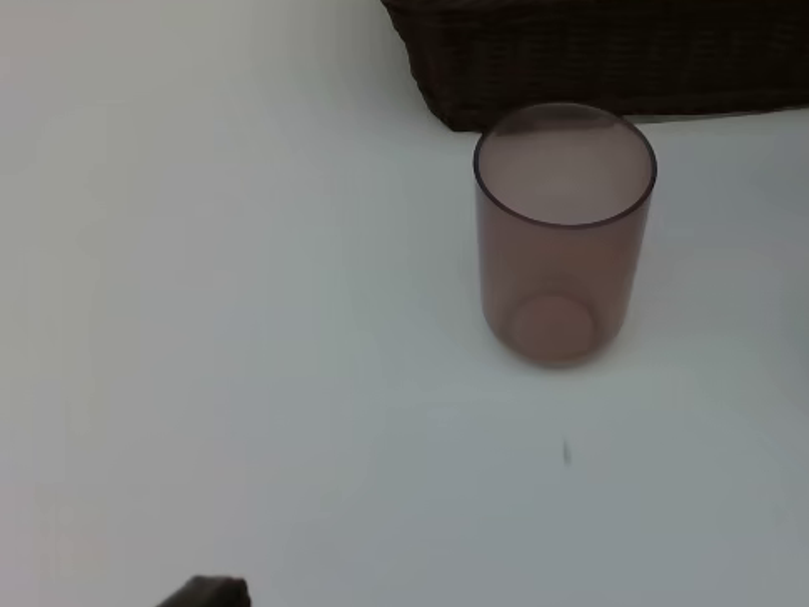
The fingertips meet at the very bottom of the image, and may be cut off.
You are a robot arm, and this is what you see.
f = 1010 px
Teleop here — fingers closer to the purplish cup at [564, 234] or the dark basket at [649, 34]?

the purplish cup

